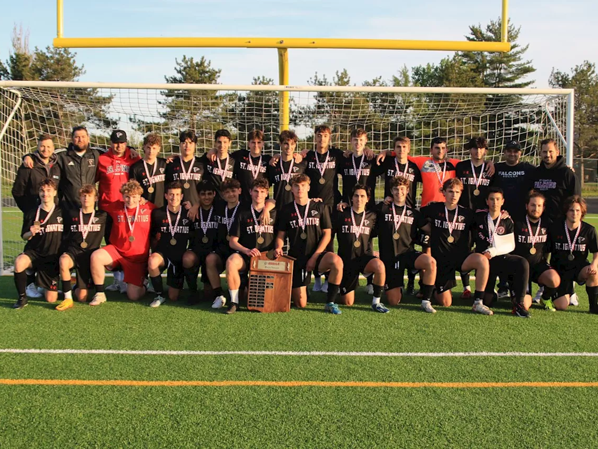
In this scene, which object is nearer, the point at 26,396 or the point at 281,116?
the point at 26,396

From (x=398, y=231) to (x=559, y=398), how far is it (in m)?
2.68

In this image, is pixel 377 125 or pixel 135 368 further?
pixel 377 125

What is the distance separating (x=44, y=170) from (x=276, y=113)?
12.1 feet

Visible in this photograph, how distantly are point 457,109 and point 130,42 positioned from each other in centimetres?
498

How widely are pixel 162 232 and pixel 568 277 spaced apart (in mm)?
4255

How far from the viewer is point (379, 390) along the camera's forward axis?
11.9 ft

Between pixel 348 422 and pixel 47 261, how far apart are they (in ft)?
13.3

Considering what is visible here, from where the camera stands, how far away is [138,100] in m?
7.58

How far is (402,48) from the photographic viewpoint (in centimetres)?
751

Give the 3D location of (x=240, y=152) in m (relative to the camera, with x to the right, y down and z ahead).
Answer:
(-0.70, -0.85, 6.71)

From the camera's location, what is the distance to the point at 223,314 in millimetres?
5525

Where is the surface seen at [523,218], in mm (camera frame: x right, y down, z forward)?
(2398, -68, 6086)

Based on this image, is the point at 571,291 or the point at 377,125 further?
the point at 377,125

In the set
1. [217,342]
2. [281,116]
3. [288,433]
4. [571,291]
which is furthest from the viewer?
[281,116]

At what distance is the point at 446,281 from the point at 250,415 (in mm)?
3293

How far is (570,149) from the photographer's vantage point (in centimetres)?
709

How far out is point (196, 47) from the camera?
7581mm

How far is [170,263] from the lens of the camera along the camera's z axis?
6058 mm

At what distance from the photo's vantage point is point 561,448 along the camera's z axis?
9.52ft

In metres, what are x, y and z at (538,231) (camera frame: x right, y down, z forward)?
(2.49, 0.07, 5.91)

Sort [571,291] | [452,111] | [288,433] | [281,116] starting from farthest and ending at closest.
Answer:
[452,111] > [281,116] > [571,291] > [288,433]

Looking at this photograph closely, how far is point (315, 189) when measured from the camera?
21.5 ft
